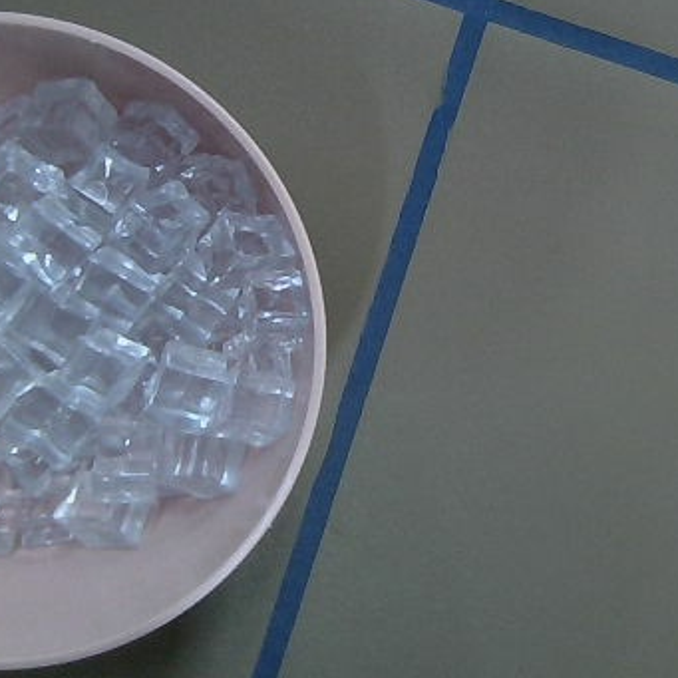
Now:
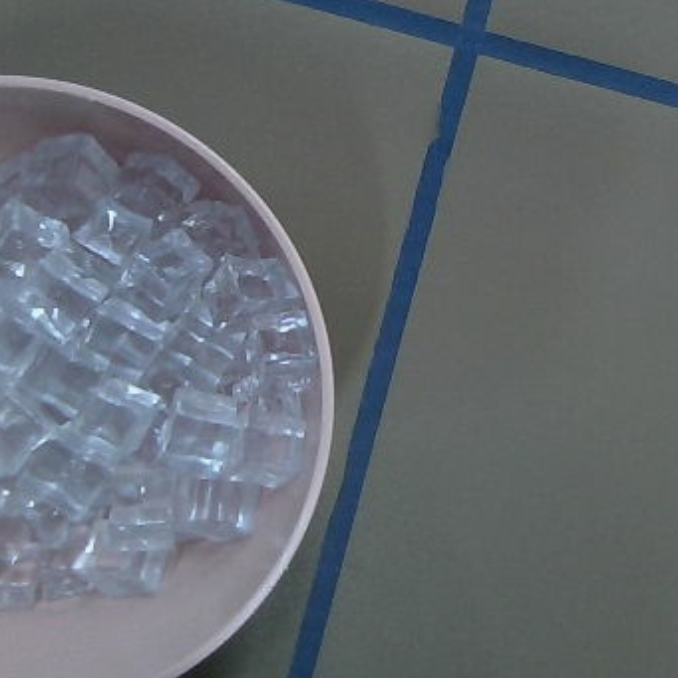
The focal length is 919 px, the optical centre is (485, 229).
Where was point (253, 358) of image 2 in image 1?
[245, 315]
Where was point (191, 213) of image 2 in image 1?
[190, 165]
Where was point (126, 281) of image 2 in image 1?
[120, 231]
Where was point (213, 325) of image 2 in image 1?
[207, 279]
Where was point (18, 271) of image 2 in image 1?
[11, 214]
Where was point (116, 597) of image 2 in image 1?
[95, 548]
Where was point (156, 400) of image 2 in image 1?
[145, 352]
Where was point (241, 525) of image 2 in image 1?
[225, 483]
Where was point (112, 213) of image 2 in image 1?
[109, 161]
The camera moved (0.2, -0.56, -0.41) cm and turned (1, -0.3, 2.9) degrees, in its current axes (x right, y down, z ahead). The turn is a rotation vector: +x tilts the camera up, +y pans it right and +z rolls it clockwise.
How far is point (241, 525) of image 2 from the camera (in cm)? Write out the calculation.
In image 1: (225, 483)
Lens distortion: small
Without the rotation = (225, 483) rotated by (-1, 0.3, -2.9) degrees = (243, 513)
Shift in y = 513 - 525 = -12 px
Pixels from centre = 513 - 229 = 284 px
Depth = (focal length * move down - pixels from centre * move ahead) / shift = (919 * (-0.56) - 284 * (-0.41)) / (-12) = (-514.64 - (-116.44)) / (-12) = -398.2 / (-12) = 33.2 cm
